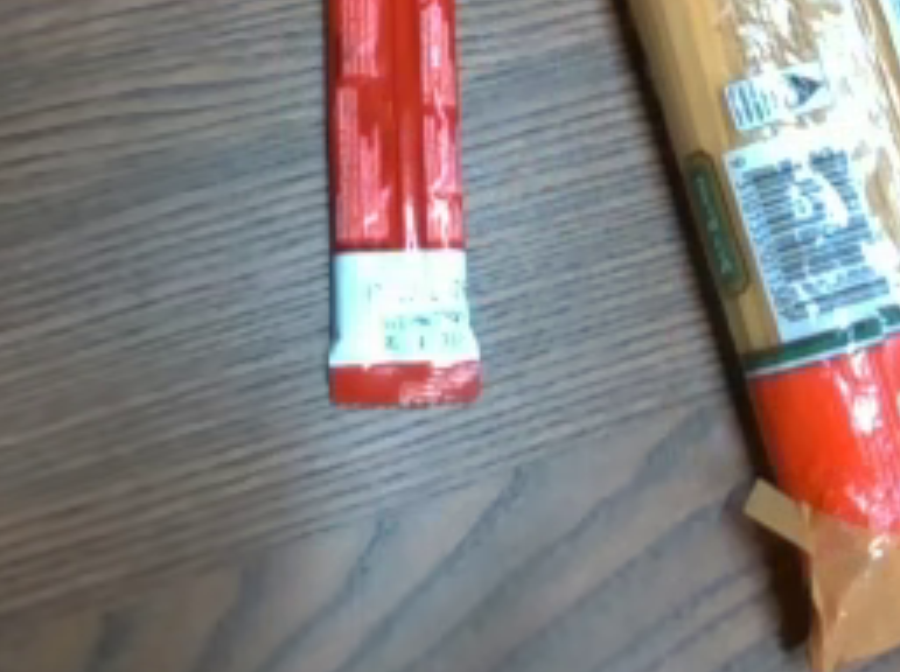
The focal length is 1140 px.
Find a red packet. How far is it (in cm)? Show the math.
Position in the image: (407, 351)
Endpoints: (332, 71), (458, 67)
Size in pixels = √((458 - 332)² + (71 - 67)²) = 126 px
Physical size ≈ 2.8 cm
Distance from the camera = focal length × physical size / size in pixels = 1140 × 2.8 / 126 = 25.3 cm
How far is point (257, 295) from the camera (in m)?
0.253
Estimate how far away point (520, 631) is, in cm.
25.4
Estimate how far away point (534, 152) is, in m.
0.267
